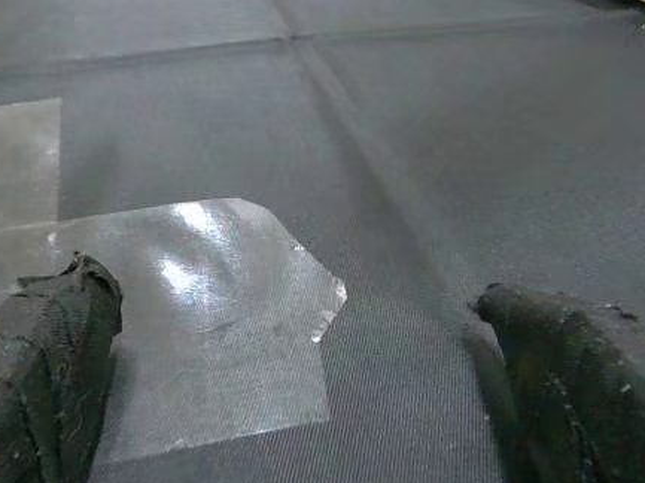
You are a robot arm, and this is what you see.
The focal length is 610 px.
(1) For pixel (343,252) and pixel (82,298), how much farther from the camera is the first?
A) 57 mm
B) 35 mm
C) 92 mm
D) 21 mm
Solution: A) 57 mm
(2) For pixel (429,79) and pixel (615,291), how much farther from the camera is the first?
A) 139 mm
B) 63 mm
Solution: B) 63 mm
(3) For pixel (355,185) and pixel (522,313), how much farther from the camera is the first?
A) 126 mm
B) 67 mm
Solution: B) 67 mm
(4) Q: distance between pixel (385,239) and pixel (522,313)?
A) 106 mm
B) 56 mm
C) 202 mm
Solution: B) 56 mm
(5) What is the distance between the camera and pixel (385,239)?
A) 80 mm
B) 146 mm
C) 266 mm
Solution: B) 146 mm
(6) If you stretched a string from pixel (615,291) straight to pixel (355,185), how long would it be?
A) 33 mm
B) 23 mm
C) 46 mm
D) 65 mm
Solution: D) 65 mm
